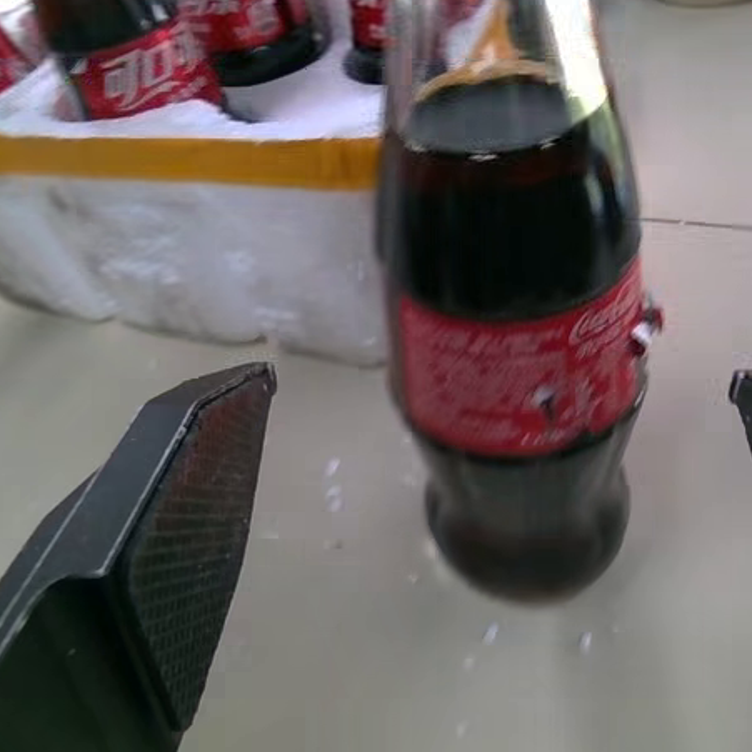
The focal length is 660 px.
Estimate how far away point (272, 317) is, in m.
0.239
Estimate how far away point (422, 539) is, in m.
0.203
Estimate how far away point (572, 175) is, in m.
0.098
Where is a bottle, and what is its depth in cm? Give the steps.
Position in the image: (524, 325)
Opposite edges: (388, 284), (639, 261)
Span in pixels = √((639 - 388)² + (284 - 261)²) = 252 px
True span ≈ 4.3 cm
Distance = focal length · true span / span in pixels = 660 · 4.3 / 252 = 11.3 cm
